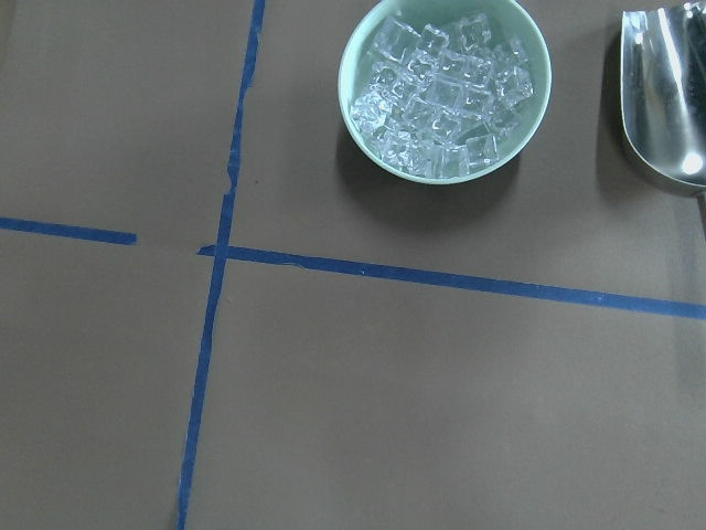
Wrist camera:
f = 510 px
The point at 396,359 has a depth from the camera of 380 millimetres.
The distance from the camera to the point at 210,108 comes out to 410 millimetres.
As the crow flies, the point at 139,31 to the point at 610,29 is 371 millimetres.
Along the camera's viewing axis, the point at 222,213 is 404 millimetres out.
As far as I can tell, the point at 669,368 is 356 millimetres from the camera.
